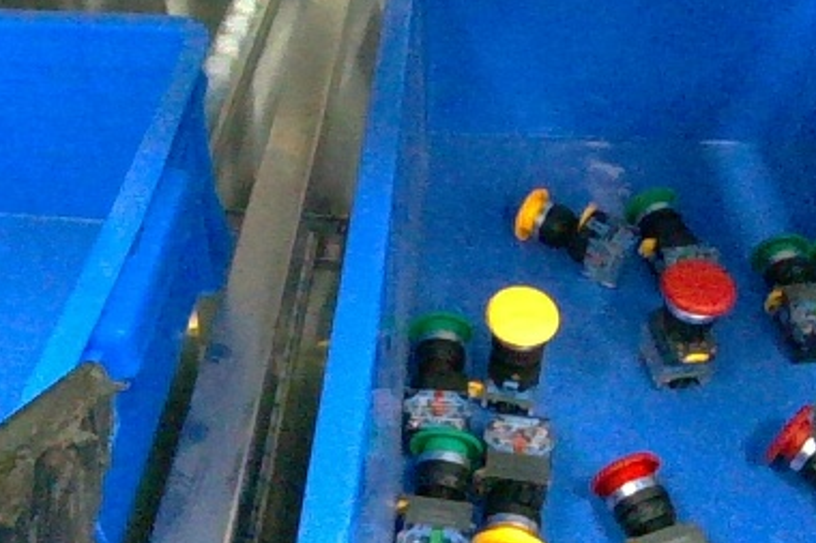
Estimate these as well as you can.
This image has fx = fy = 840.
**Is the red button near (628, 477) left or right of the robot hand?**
right

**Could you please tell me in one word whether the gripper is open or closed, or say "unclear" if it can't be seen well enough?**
Unclear

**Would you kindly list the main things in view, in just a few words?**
Blue bins, metal rail, red, yellow and green push buttons

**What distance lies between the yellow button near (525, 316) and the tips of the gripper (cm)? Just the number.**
35.4

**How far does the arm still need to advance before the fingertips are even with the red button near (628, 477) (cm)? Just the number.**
22.3

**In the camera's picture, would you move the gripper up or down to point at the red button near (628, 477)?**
down

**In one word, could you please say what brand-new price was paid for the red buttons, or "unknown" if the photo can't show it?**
Unknown

